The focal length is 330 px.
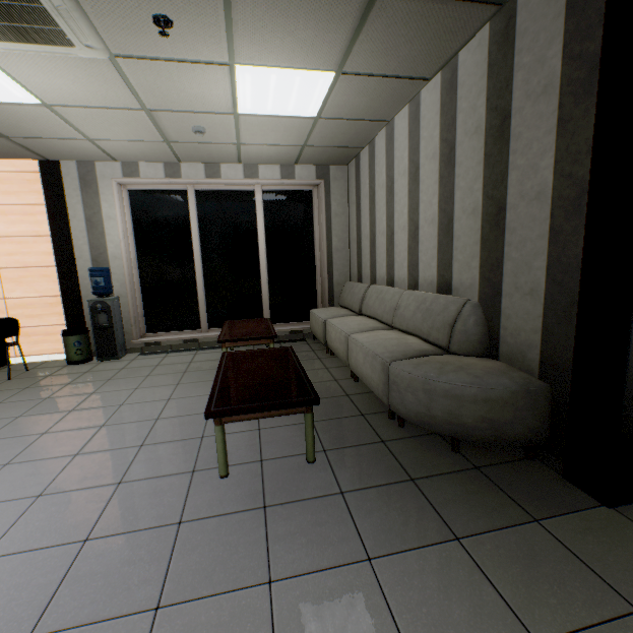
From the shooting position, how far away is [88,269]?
5286 millimetres

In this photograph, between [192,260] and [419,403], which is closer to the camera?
[419,403]

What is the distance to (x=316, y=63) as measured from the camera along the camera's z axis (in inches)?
117

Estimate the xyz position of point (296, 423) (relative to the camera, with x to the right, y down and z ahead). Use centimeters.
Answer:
(-19, 101, 308)

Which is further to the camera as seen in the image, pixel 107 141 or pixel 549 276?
pixel 107 141

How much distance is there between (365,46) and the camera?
9.09ft

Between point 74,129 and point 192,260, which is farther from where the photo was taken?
point 192,260

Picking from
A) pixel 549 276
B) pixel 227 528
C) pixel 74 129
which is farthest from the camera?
pixel 74 129

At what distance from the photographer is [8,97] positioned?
3.34m

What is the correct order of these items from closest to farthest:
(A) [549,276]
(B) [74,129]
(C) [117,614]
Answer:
(C) [117,614] → (A) [549,276] → (B) [74,129]

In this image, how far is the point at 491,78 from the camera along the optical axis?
102 inches

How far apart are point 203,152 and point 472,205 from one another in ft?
14.0

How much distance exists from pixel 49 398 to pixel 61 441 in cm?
139

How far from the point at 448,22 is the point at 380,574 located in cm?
373

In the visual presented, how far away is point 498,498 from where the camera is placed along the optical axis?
202 centimetres

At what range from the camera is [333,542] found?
5.76ft

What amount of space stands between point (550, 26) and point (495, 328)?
6.75 ft

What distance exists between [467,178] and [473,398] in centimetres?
195

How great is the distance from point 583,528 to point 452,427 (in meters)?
0.86

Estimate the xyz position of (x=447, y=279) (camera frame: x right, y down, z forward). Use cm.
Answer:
(135, -37, 334)

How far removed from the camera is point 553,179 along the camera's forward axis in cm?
213

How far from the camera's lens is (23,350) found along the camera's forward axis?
5602 millimetres

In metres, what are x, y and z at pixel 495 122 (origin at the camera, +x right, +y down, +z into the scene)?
(1.41, -1.53, 2.57)
